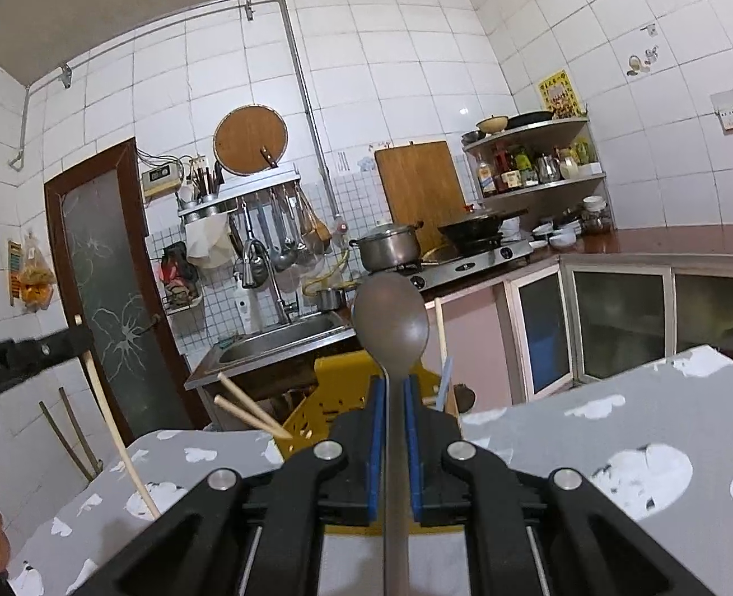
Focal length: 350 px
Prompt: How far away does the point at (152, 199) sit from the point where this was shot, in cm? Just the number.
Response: 140.2

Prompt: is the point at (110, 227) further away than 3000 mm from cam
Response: no

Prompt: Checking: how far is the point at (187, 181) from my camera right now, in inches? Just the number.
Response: 55.6

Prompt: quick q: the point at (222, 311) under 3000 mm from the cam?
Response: yes

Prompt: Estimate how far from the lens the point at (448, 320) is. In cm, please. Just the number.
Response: 125.0

